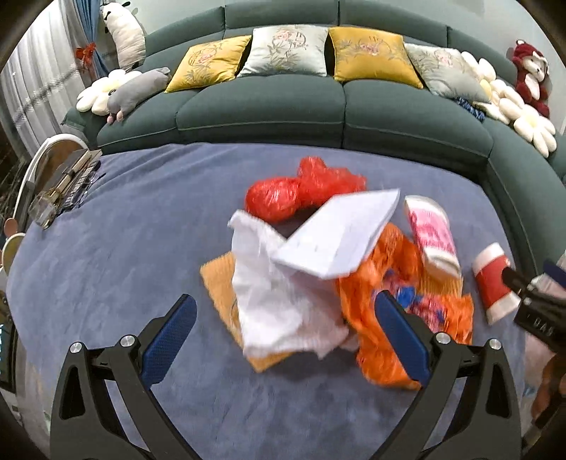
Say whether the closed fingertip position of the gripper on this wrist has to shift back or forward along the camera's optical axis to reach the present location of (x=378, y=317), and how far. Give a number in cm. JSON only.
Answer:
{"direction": "back", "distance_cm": 2.7}

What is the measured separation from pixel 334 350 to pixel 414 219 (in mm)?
153

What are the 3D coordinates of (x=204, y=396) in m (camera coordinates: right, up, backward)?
(-0.075, -0.159, -0.152)

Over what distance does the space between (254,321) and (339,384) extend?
0.326 ft

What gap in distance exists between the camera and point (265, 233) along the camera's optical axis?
0.165m

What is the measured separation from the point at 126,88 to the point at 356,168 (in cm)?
126.3

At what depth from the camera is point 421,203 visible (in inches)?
8.12

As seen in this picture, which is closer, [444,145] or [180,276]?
[180,276]

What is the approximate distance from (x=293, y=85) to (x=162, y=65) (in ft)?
3.375

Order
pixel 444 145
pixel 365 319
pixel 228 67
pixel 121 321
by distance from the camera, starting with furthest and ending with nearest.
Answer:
pixel 228 67 → pixel 444 145 → pixel 121 321 → pixel 365 319

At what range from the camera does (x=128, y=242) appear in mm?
269

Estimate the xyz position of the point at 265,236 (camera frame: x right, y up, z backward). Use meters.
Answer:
(-0.014, -0.005, -0.163)

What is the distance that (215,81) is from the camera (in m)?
0.852

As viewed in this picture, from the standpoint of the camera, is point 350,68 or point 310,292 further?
point 350,68

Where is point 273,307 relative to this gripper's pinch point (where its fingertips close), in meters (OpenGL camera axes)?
(-0.007, -0.025, -0.031)

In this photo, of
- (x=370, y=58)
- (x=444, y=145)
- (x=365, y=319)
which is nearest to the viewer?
(x=365, y=319)

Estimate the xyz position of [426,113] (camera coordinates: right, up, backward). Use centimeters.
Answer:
(53.9, 44.0, -60.4)

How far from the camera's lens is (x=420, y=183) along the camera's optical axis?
11.84 inches

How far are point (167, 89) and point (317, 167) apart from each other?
118.6 centimetres

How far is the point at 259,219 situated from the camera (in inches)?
10.05

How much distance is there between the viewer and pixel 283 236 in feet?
0.848

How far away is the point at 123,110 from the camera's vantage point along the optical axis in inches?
30.69

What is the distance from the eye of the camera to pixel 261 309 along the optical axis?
0.167 meters

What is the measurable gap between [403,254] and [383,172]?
6.87 inches

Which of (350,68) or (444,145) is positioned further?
(350,68)

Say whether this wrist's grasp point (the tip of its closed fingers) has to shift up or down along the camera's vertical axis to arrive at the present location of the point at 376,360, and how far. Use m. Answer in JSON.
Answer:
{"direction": "down", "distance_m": 0.065}

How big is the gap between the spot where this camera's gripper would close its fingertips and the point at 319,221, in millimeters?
66
